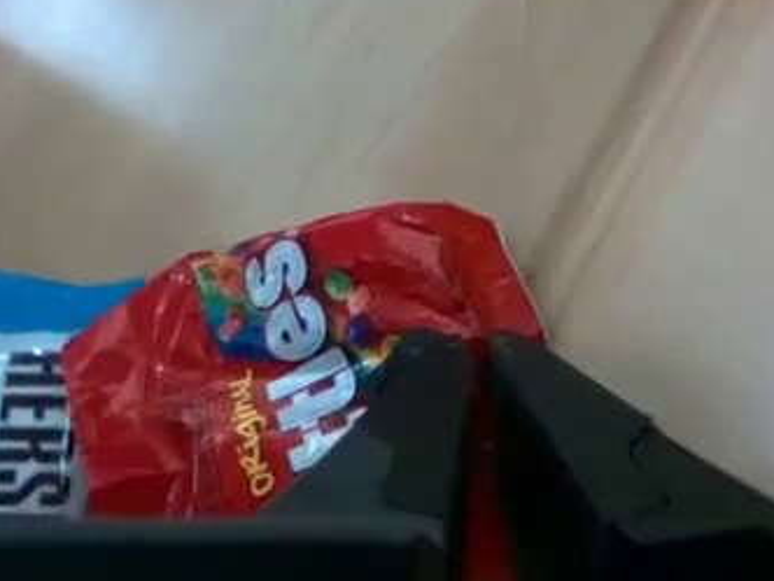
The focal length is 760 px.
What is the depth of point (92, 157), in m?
0.143
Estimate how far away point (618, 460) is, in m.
0.067
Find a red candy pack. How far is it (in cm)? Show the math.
Location: (222, 369)
Endpoints: (86, 466), (485, 220)
Size in pixels = sqrt((485 - 86)^2 + (466 - 220)^2) = 469 px
Actual size: about 6.8 cm
Depth = focal length * actual size / size in pixels = 760 * 6.8 / 469 = 11.0 cm
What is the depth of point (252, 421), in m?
0.105
